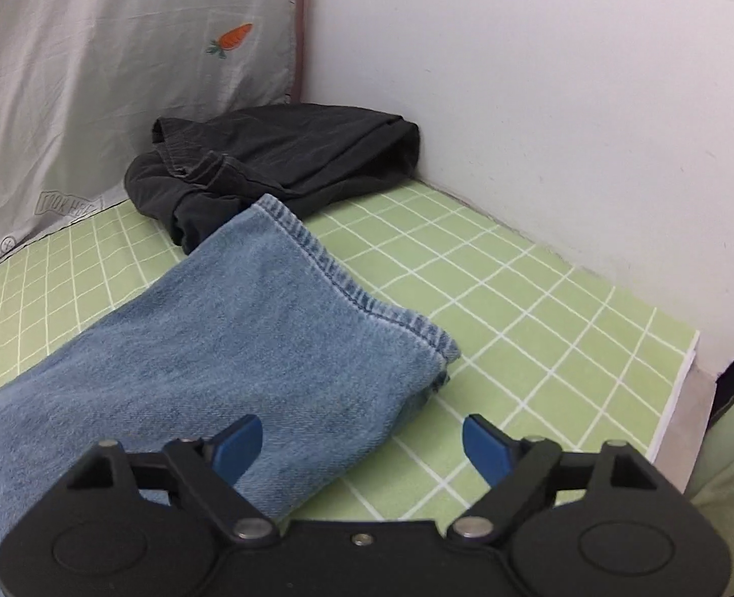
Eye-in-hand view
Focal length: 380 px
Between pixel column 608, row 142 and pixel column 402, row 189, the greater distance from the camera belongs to pixel column 402, row 189.
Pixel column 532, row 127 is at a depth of 336 mm.
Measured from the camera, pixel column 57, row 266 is 336 mm away.
